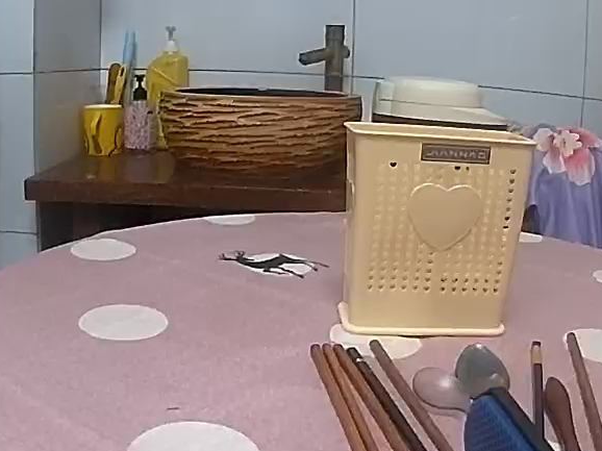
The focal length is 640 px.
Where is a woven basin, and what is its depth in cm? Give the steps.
Location: (232, 130)
Edges: (259, 170), (261, 90)
Size in the image = sqrt((261 - 259)^2 + (170 - 90)^2) = 80 px
Real size: about 13.7 cm
Distance = focal length * real size / size in the image = 640 * 13.7 / 80 = 109.6 cm
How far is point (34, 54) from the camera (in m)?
1.111
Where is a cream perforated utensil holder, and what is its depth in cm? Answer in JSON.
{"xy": [434, 200], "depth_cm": 44.6}
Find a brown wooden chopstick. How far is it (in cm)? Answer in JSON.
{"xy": [376, 402], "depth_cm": 36.9}
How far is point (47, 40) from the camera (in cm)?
116.4
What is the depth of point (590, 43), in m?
1.338
